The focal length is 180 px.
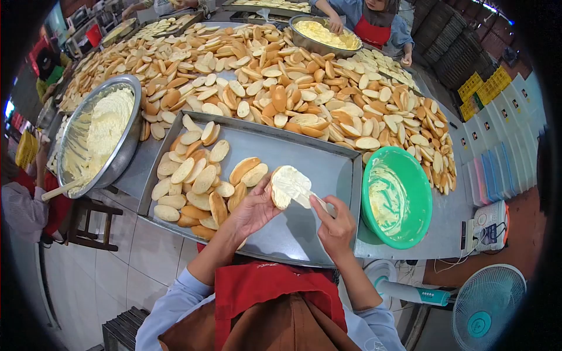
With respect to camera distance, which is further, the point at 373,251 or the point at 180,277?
the point at 373,251

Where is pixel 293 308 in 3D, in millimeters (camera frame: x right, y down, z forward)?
(22, 175, 180)

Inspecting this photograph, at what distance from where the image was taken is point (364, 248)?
0.487 meters

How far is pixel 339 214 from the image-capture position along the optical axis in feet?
1.038

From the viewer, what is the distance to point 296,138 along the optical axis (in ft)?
1.805

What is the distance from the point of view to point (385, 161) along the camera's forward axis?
0.554 meters

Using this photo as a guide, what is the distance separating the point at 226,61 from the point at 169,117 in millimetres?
345

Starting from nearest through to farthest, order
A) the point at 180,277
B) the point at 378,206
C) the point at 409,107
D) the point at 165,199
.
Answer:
the point at 180,277 < the point at 165,199 < the point at 378,206 < the point at 409,107

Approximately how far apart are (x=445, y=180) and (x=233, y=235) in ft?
3.002

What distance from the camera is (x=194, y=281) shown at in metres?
0.285

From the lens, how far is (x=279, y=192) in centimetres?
33.0

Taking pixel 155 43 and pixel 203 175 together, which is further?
pixel 155 43

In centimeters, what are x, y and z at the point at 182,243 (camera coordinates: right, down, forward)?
(-58.9, 45.7, 96.3)

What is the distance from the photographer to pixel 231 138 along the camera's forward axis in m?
0.553

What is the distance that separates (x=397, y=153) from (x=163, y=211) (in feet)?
2.433

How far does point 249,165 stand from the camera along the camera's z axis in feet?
1.674

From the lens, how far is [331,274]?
0.465m

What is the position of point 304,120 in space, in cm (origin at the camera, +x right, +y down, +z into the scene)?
(9.1, -16.0, 55.7)

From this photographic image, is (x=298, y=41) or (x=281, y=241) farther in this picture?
(x=298, y=41)

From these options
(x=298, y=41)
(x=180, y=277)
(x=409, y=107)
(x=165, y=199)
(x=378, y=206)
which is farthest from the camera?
(x=298, y=41)

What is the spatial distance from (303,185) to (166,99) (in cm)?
54.1

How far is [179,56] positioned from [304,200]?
781 millimetres

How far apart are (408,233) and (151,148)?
907 mm
